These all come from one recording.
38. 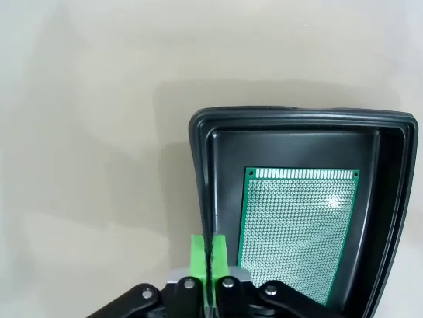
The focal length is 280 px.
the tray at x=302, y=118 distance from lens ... 13.3 cm.
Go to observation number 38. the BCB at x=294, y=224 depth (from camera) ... 16.9 cm.
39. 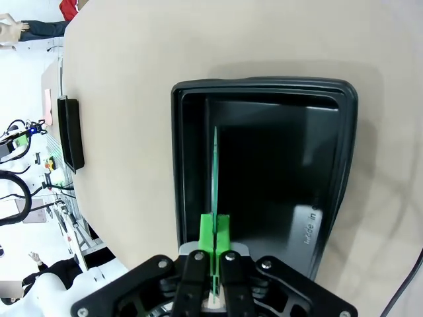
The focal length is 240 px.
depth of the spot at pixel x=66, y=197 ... 156.5 cm.
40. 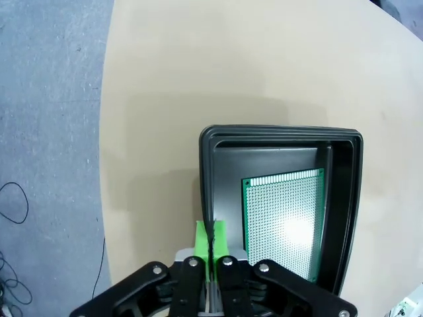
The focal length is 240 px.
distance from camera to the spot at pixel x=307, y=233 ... 17.8 cm.
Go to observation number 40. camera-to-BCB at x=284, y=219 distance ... 17.0 cm.
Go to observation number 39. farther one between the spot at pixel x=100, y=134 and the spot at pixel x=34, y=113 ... The spot at pixel x=34, y=113.
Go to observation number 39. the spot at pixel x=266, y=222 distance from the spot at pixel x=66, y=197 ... 181.2 cm.
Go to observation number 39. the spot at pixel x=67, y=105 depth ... 45.0 cm.
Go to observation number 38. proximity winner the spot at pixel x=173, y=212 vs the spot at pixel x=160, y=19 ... The spot at pixel x=160, y=19.
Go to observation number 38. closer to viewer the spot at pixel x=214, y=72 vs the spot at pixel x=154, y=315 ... The spot at pixel x=154, y=315.
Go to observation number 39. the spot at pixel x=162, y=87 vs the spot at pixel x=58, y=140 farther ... The spot at pixel x=58, y=140.
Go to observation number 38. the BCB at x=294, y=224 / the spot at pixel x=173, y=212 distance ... 7.7 cm.
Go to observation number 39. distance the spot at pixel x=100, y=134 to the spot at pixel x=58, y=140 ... 141.1 cm.
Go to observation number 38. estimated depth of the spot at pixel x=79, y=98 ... 14.8 cm.
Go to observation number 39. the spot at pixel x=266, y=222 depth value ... 18.5 cm.
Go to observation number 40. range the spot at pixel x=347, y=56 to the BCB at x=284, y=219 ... 20.7 cm.
